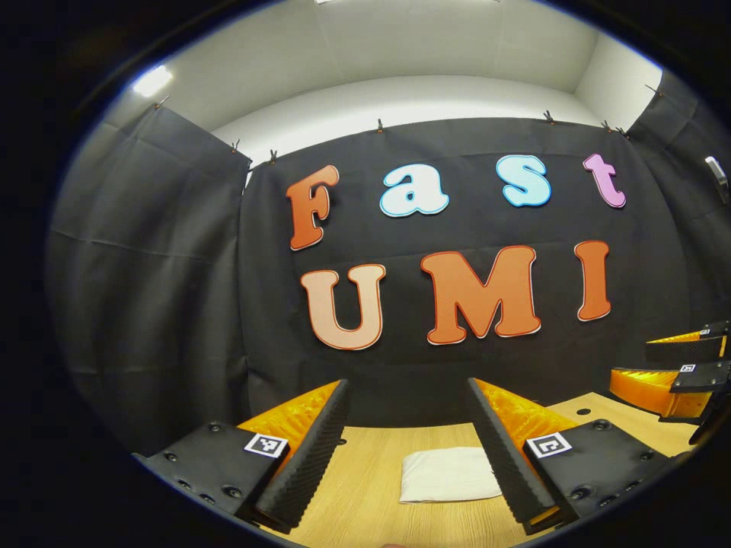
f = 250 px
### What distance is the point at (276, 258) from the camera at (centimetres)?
approx. 94.0 cm

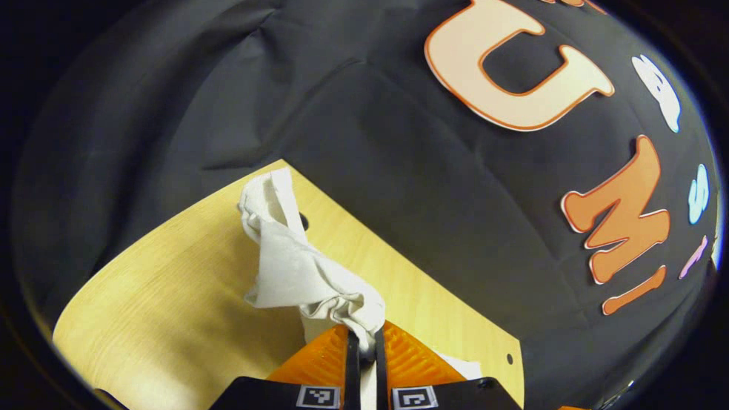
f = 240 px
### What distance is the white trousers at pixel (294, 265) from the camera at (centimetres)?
approx. 14.4 cm

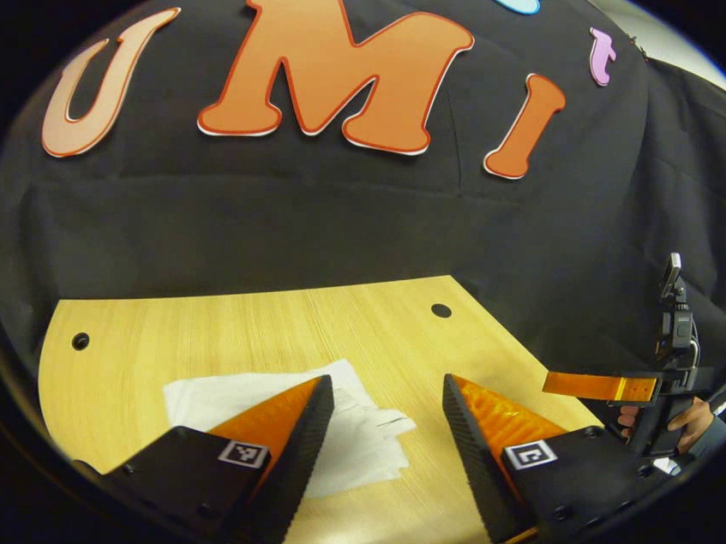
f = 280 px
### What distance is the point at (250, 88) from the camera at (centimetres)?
approx. 27.3 cm

